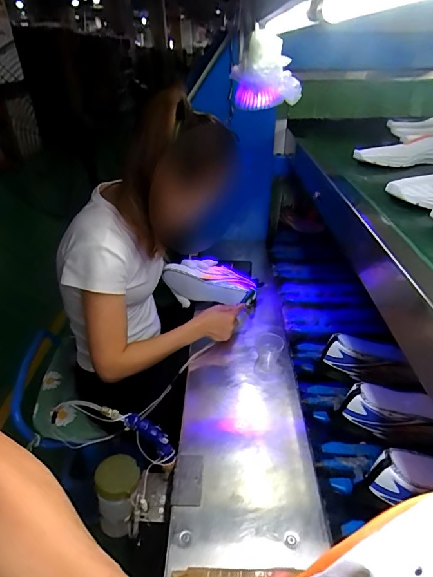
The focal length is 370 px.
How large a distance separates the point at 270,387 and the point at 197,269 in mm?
354

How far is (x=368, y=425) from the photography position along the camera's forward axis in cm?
66.8

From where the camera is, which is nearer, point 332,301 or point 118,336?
point 118,336

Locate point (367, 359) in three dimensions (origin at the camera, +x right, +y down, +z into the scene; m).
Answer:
(0.318, 0.149, 0.772)

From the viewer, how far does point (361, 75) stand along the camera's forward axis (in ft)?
2.793

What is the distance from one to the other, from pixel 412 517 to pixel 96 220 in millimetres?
631

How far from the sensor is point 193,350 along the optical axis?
85.5 cm

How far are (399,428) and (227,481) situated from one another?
12.88 inches

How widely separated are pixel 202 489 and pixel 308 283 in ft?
2.352

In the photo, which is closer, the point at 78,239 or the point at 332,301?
the point at 78,239

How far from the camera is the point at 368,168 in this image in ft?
2.512

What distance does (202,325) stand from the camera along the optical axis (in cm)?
84.9

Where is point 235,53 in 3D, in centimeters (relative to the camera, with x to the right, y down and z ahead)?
(4.5, -55.3, 85.9)

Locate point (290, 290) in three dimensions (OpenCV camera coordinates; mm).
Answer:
(226, 5, 1122)

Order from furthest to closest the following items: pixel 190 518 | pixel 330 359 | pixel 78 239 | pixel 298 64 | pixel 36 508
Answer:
pixel 298 64 → pixel 330 359 → pixel 78 239 → pixel 190 518 → pixel 36 508

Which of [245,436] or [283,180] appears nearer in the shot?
[245,436]

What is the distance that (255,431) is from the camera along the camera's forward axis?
0.708m

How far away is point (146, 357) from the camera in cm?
78.8

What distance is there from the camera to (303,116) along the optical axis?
41.78 inches

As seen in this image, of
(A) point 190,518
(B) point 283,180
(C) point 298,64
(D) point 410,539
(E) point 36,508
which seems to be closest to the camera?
(D) point 410,539

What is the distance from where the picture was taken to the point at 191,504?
576 millimetres

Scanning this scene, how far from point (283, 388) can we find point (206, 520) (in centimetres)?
31.6

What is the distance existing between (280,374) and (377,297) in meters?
0.390
